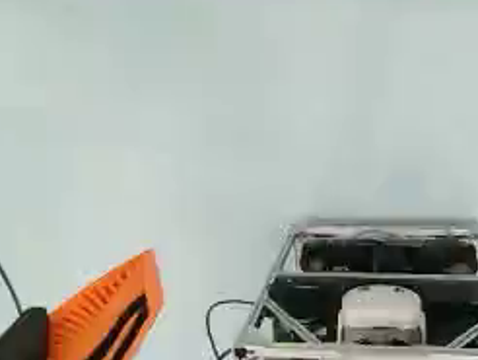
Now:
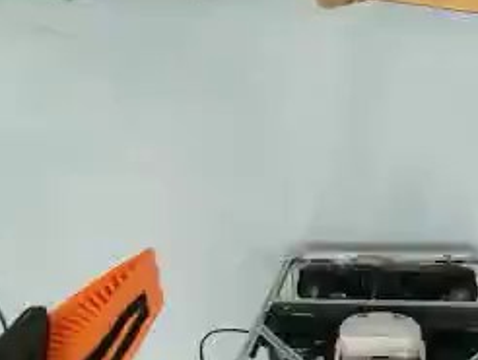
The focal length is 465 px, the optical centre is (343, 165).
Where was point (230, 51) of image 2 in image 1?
[232, 26]
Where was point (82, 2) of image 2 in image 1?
out of view
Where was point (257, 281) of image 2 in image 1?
[261, 253]
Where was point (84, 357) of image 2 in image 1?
on the gripper
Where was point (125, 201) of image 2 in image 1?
[130, 176]
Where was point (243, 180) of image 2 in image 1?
[247, 155]
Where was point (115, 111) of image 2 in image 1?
[119, 87]
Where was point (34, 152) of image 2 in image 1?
[38, 127]
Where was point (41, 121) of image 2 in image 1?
[45, 96]
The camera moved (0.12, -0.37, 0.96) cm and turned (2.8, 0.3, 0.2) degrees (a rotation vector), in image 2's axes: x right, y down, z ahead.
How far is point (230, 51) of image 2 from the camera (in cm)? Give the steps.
In image 1: (232, 26)
Lens distortion: small
With the camera's turn undone = (232, 26) rotated by (-2.8, -0.3, -0.2) degrees = (230, 51)
Shift in x = 230 − 230 = 0 px, too small to triangulate
Estimated depth ≈ 120.6 cm
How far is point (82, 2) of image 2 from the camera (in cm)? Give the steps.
In image 1: out of view, so can't triangulate
Estimated depth ≈ 119.9 cm
